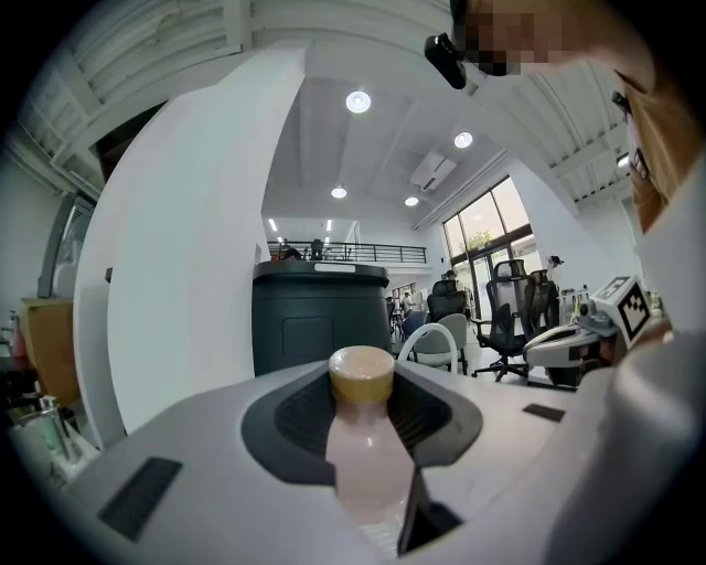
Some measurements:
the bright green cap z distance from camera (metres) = Not found
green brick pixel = Not in the image
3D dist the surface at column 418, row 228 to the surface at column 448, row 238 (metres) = 1.23
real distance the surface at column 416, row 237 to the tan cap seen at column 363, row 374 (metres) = 6.94
